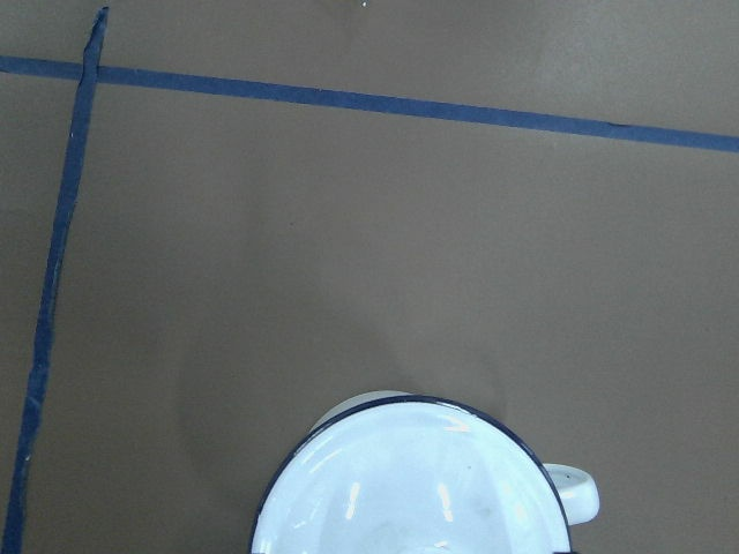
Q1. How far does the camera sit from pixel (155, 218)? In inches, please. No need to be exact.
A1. 11

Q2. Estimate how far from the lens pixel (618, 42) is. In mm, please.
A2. 318

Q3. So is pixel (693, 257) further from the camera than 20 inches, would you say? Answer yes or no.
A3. No.

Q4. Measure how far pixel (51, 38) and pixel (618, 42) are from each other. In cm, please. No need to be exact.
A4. 32

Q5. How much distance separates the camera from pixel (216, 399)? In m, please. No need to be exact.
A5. 0.28

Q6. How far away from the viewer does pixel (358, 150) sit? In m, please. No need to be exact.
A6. 0.30

